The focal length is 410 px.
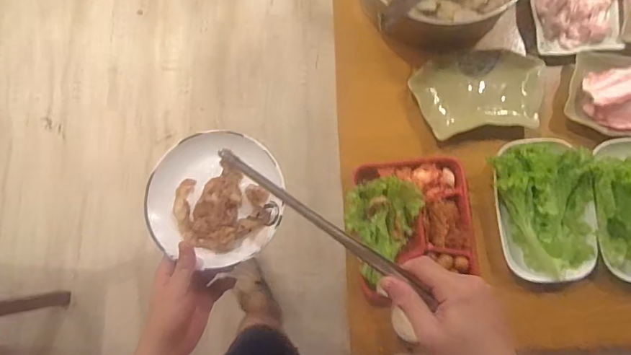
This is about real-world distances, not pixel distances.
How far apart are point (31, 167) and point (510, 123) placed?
1575 millimetres

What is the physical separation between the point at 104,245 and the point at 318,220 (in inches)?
51.16

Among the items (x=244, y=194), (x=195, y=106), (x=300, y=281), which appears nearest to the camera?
(x=244, y=194)

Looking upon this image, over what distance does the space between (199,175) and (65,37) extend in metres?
1.50

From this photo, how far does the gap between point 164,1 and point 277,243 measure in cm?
105.2

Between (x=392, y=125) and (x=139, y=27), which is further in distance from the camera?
(x=139, y=27)

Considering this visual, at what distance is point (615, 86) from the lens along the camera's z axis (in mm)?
677

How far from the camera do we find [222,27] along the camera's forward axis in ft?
5.21

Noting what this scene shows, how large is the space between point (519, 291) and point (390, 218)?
0.815 ft

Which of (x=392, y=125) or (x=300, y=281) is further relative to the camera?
(x=300, y=281)

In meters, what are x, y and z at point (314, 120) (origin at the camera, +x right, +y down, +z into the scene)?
(-0.004, -0.208, 1.521)

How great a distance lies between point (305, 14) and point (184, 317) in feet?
4.44

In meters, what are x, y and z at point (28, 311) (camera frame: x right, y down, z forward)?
(-0.882, 0.410, 1.270)

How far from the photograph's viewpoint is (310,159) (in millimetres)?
1509

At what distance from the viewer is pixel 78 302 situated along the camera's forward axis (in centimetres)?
142.7

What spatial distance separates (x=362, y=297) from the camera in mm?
704

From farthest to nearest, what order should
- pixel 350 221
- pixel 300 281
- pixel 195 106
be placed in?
pixel 195 106 → pixel 300 281 → pixel 350 221

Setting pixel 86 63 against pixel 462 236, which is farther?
pixel 86 63

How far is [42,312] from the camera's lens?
1317 millimetres

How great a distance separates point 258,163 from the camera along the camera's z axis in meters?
0.53

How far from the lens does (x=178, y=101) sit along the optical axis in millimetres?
1554

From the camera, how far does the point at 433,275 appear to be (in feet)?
1.29

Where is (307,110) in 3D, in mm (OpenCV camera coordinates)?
(-28, -249, 1527)
